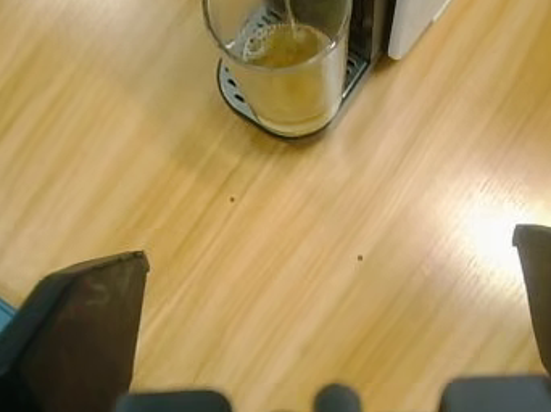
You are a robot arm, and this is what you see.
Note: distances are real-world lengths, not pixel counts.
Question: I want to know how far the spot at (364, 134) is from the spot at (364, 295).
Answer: About 0.11m.

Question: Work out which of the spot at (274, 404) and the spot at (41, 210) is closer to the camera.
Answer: The spot at (274, 404).

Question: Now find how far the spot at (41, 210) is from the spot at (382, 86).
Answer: About 0.25m.

